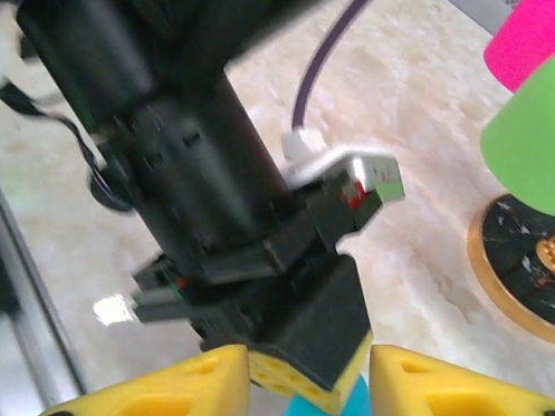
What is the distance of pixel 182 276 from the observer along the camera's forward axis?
0.563ft

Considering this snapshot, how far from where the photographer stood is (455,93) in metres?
0.560

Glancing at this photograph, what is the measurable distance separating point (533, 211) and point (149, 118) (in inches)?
16.25

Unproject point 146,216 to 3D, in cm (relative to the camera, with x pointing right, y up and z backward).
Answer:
(-4.8, -0.3, -16.5)

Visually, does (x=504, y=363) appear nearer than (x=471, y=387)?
No

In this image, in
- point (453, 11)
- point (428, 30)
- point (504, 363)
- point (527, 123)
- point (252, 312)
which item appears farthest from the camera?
point (453, 11)

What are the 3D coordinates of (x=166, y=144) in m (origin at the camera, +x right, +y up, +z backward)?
(-0.037, 0.021, -0.149)

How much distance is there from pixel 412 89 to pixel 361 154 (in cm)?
38.2

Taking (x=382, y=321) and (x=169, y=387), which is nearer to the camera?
(x=169, y=387)

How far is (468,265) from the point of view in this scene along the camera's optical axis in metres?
0.396

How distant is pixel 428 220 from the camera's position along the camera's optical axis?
1.379 ft

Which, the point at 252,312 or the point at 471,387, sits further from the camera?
the point at 252,312

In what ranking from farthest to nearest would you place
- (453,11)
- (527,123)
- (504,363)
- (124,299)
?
(453,11), (504,363), (124,299), (527,123)

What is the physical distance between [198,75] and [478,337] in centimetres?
32.3

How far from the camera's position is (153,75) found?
0.146m

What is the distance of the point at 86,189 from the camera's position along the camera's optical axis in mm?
368

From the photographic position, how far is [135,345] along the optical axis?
0.304 m

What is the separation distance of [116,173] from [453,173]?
1.307ft

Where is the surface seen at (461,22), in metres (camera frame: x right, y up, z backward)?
(0.298, 0.300, -0.684)

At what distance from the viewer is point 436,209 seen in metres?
0.430

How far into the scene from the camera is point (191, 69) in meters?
0.140

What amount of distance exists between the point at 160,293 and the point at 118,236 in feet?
0.608

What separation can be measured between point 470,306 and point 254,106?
28.9 cm
